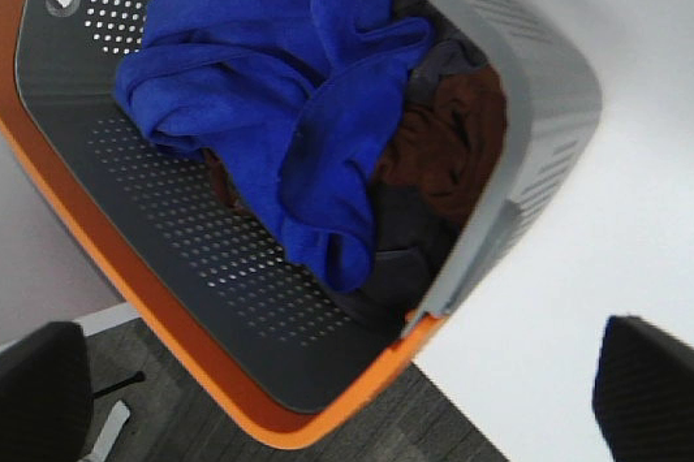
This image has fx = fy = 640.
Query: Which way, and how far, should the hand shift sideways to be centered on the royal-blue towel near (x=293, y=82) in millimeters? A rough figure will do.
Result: 30 mm left, roughly.
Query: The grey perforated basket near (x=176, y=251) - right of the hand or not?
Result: No
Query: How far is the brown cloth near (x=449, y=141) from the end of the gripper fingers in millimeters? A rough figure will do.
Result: It measures 324 mm.
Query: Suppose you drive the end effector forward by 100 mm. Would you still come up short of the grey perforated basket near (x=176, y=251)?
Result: Yes
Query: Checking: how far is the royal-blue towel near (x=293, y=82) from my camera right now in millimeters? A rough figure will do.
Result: The camera is 467 mm from the royal-blue towel near (x=293, y=82).
